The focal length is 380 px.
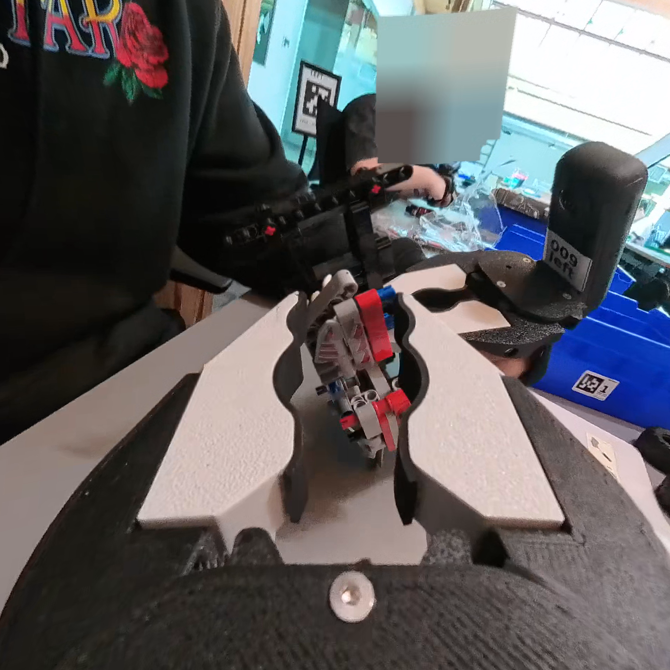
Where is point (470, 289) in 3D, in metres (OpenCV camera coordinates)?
(0.094, -0.032, 0.257)

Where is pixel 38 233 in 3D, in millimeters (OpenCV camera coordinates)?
(-185, -64, 247)

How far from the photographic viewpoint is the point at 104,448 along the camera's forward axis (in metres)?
0.22

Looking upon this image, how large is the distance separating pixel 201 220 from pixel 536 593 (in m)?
0.42

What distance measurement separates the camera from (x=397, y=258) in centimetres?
35.6

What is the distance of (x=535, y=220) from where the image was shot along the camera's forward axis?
4.846 ft

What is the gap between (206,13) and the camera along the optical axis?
0.31 meters

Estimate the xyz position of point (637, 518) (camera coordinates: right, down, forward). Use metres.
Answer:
(0.050, 0.030, 0.061)

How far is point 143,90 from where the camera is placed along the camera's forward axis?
0.28 m

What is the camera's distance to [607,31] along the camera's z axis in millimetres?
4540

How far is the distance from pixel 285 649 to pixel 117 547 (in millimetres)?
31

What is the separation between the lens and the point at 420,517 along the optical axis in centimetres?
7.4

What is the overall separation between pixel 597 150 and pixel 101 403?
321mm

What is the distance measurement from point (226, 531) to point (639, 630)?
6.0 cm

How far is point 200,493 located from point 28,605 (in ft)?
0.08

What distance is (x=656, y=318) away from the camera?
552 millimetres

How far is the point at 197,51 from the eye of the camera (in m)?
0.31

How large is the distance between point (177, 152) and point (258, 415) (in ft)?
1.02
